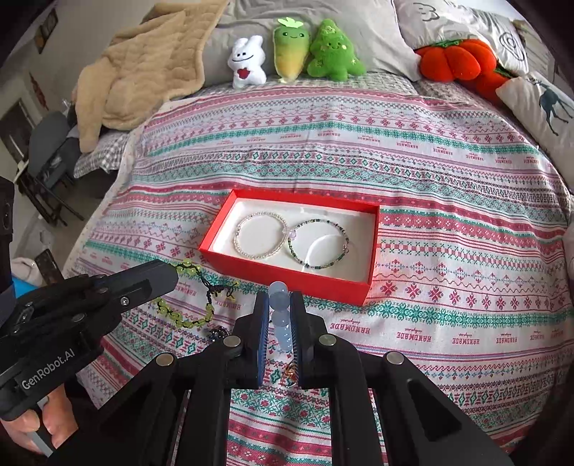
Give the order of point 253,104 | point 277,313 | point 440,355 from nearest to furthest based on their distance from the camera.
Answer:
point 277,313
point 440,355
point 253,104

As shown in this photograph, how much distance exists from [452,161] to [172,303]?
0.50 m

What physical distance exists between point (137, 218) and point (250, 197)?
0.772 feet

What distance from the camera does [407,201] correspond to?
0.853 feet

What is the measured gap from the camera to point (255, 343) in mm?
77

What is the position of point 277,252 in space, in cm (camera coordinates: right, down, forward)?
(-0.3, 1.1, 23.5)

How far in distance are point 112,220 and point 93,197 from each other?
951 millimetres

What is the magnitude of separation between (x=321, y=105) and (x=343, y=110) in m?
0.04

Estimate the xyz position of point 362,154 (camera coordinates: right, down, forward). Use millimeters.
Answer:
(131, -141, 319)

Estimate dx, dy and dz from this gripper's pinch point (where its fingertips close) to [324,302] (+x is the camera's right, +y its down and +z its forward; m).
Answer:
(0.046, 0.028, 0.095)

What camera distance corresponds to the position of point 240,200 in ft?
0.92

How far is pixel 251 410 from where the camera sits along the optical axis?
0.17 m

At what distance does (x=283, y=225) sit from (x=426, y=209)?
19.4 cm

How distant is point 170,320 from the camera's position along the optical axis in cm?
24.7

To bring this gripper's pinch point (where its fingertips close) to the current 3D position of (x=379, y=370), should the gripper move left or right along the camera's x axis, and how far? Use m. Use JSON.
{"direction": "right", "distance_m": 0.034}

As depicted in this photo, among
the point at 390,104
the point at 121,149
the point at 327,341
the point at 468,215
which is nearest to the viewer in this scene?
the point at 327,341

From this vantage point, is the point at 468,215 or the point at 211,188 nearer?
the point at 468,215

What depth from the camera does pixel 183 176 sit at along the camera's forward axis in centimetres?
39.3

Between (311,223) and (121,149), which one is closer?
(311,223)

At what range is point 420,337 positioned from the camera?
179 millimetres

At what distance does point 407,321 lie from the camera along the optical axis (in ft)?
0.64

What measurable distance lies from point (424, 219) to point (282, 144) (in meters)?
0.27

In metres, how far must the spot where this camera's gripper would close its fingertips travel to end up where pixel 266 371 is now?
0.12

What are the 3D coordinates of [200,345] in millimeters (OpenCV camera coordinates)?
(-94, 121, 227)

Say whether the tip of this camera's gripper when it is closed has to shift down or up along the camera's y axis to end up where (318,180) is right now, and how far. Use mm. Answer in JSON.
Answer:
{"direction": "up", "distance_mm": 126}

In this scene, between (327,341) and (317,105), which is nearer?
(327,341)

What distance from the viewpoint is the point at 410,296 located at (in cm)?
20.1
